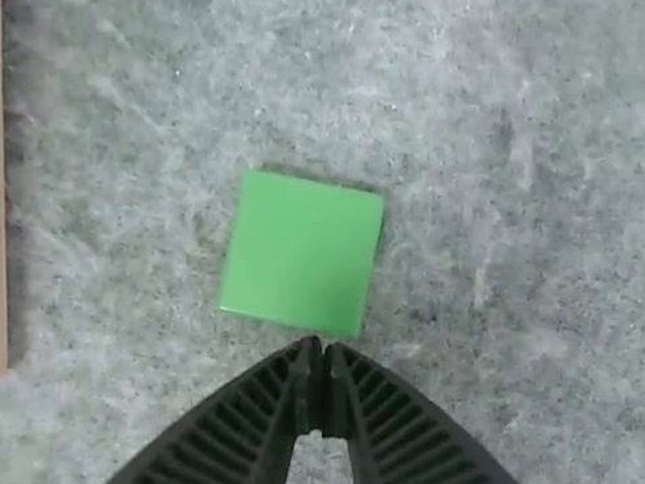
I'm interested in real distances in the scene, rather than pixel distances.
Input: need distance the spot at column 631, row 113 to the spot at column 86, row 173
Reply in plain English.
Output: Around 14.2 cm, point to point.
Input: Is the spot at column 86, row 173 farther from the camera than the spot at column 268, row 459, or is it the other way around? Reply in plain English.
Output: The spot at column 86, row 173 is farther.
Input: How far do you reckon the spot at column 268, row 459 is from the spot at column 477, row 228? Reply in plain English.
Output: Around 8.6 cm.
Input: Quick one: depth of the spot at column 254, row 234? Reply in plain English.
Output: Estimated at 14.8 cm.
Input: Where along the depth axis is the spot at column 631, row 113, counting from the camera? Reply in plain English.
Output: The spot at column 631, row 113 sits about 16.2 cm away.
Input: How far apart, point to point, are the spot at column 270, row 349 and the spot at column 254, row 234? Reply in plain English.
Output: The distance is about 2.9 cm.
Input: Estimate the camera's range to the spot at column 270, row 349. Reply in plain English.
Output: I'd estimate 15.0 cm.
